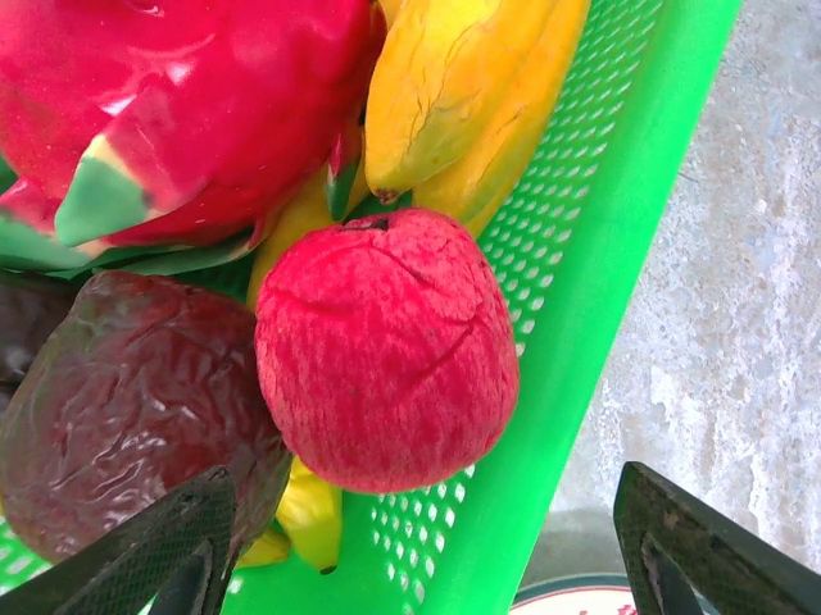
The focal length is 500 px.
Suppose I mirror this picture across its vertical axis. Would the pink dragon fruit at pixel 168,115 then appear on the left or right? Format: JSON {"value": "right"}
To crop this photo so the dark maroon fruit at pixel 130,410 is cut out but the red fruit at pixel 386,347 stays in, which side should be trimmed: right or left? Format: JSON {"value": "left"}
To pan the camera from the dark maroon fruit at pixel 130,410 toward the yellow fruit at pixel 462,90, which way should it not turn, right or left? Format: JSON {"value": "left"}
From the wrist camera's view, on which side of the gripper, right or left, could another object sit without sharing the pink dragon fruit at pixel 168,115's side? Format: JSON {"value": "right"}
